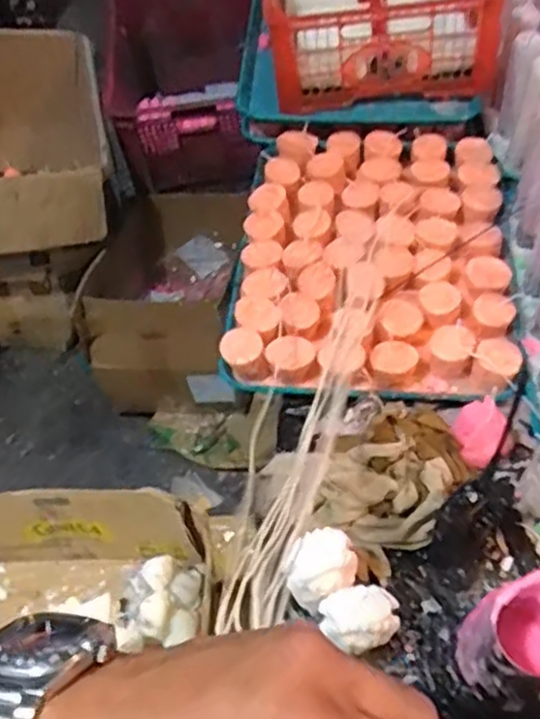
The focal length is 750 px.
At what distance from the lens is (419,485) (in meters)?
0.734

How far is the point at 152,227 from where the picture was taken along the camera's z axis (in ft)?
6.047

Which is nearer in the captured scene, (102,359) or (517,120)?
(517,120)

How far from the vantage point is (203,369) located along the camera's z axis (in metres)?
1.619

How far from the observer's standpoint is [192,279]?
6.387 feet

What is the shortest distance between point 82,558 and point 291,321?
367 millimetres

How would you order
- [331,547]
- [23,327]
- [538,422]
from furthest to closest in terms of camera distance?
1. [23,327]
2. [538,422]
3. [331,547]

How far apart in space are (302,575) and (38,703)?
44.3 cm

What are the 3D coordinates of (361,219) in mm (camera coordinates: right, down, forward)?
(118, -179, 969)

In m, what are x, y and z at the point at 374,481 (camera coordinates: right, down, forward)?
(0.109, 0.126, 0.763)

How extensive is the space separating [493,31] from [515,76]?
6.7 centimetres

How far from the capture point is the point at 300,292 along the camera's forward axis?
922 mm

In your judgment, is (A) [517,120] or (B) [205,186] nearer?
(A) [517,120]

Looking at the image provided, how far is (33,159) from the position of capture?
1.858 meters

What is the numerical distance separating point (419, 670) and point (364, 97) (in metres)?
0.826

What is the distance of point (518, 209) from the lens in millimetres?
1000

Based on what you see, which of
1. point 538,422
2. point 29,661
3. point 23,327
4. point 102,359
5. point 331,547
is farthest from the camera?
point 23,327

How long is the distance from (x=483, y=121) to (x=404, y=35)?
0.564 ft

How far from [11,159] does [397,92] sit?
3.538ft

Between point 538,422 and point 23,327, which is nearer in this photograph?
point 538,422

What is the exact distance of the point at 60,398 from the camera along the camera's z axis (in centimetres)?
181.9

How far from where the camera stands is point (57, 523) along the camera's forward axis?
842mm

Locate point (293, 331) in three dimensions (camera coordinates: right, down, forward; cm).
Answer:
(2.9, -3.2, 89.2)
